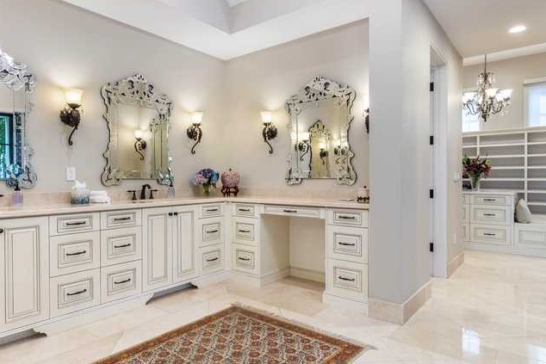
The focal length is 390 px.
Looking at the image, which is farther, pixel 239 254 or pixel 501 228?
pixel 501 228

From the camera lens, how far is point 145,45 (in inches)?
160

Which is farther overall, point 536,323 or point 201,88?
point 201,88

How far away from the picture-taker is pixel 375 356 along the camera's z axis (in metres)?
2.54

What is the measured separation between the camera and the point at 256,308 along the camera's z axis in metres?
3.35

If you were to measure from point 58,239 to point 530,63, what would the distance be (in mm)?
7746

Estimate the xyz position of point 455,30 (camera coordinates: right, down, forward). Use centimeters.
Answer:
(188, -157, 415)

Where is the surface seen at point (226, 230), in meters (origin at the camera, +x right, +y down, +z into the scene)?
(-0.52, 0.52, 4.22)

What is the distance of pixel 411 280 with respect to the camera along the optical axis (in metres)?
3.21

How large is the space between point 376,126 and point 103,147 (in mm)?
2520

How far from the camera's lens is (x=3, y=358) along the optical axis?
243 cm

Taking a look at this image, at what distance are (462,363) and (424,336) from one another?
0.39 metres

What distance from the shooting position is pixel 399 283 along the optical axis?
304cm

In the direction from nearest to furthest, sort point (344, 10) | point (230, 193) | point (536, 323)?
point (536, 323) → point (344, 10) → point (230, 193)

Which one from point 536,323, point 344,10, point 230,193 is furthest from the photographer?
point 230,193

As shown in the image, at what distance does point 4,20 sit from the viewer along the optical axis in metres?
2.99

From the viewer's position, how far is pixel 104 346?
2621 millimetres

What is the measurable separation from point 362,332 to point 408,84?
6.40 feet

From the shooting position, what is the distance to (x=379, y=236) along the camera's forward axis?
3.14 metres

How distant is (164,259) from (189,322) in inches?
29.2

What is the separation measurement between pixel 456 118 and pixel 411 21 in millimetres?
1873

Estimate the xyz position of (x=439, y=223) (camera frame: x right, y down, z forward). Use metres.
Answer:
(1.78, 0.44, 4.29)

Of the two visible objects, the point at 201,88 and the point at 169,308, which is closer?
the point at 169,308
